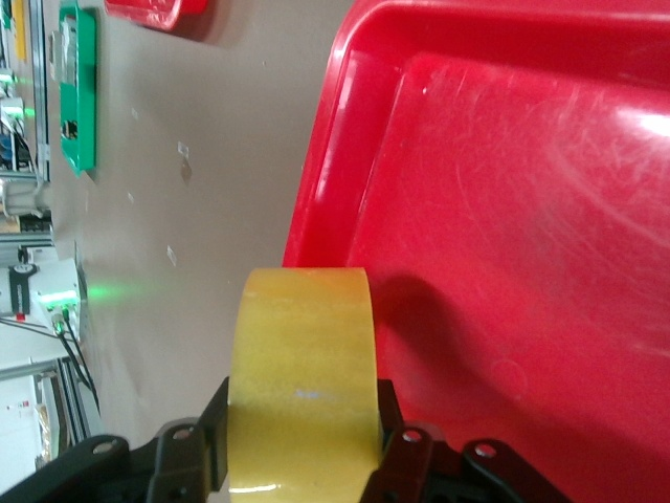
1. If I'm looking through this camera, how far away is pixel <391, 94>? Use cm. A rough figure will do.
20
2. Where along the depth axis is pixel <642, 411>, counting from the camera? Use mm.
132
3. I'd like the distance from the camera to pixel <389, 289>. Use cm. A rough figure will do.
22
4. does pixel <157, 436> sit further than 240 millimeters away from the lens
No.
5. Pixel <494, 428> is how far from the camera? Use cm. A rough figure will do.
17
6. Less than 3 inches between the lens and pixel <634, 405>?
No.
